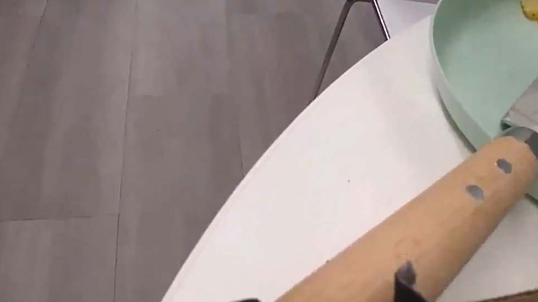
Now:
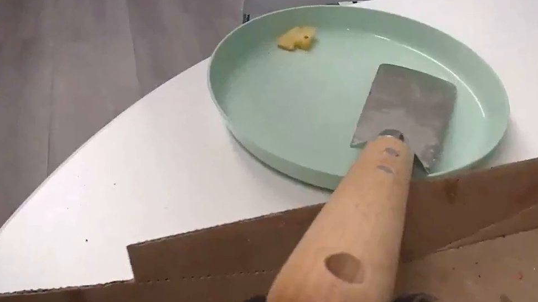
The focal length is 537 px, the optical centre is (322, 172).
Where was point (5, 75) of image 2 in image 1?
out of view
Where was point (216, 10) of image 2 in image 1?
out of view
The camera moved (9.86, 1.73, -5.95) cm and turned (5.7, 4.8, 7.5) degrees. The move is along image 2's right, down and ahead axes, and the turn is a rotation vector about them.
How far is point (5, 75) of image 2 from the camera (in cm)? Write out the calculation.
Match in image 1: out of view, so can't triangulate
Depth ≈ 158.2 cm
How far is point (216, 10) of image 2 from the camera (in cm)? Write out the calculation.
Match in image 1: out of view, so can't triangulate
Depth ≈ 199.0 cm
